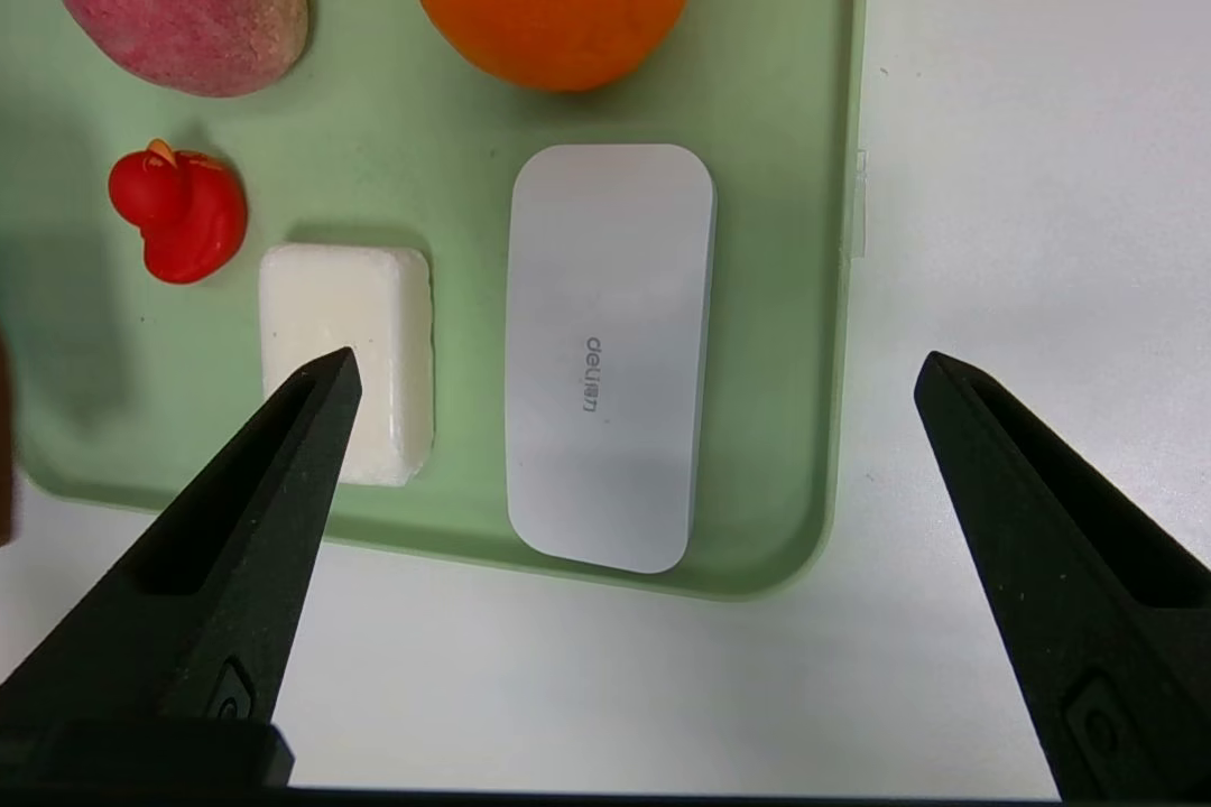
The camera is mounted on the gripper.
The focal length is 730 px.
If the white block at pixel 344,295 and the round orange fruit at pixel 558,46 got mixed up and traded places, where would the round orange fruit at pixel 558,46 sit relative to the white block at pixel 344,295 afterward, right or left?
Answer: left
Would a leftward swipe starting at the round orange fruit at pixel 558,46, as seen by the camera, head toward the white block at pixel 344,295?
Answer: yes
